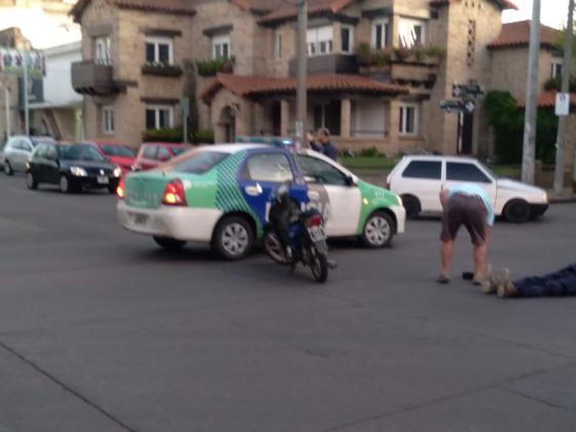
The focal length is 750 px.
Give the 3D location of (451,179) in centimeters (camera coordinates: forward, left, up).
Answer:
(1774, -384, 86)

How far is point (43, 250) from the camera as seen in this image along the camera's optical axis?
38.0ft

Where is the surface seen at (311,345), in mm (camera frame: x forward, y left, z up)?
(6655, -205, -1145)

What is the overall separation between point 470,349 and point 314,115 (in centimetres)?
2751

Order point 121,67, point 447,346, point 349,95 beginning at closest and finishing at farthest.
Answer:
point 447,346 < point 349,95 < point 121,67

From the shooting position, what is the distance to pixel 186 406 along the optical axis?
509cm

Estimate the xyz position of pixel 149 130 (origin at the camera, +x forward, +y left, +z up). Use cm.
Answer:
(3729, 689, 428)

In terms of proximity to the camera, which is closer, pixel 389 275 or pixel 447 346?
pixel 447 346

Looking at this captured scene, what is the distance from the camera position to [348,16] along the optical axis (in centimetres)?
3186

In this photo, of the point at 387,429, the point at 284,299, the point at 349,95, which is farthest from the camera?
the point at 349,95

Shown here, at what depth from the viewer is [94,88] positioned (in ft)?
123

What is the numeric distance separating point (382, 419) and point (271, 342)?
192 centimetres

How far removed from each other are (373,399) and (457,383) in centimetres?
79

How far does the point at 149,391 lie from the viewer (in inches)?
211

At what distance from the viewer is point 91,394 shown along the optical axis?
5284 millimetres

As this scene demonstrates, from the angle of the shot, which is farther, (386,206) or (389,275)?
(386,206)

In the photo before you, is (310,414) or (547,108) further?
(547,108)

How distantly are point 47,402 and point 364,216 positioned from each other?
26.0 ft

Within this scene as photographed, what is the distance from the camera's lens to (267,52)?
3549 cm

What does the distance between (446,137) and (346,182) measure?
21069 mm

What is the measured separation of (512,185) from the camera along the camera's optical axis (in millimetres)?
17645

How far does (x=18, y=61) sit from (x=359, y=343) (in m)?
40.8

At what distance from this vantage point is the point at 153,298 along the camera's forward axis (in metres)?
8.35
